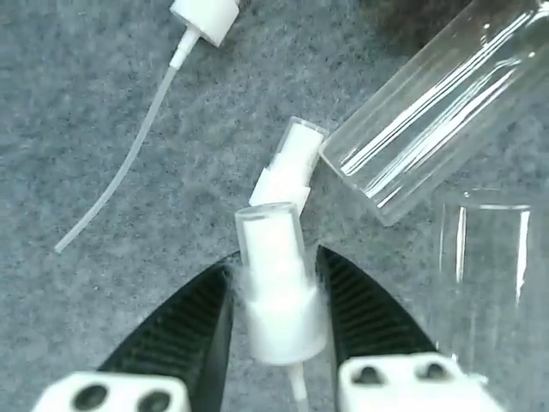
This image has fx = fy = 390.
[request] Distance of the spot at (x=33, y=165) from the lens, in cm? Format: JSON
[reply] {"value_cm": 18.6}
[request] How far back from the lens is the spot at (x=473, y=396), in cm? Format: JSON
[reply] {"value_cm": 7.0}
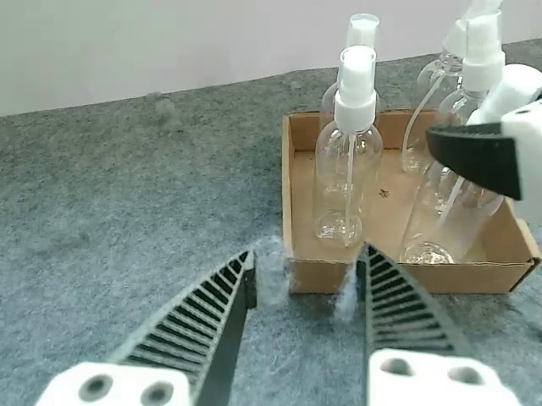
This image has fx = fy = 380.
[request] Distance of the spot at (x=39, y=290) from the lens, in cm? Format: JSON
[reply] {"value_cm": 27.3}
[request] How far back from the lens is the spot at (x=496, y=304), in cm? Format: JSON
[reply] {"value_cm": 25.4}
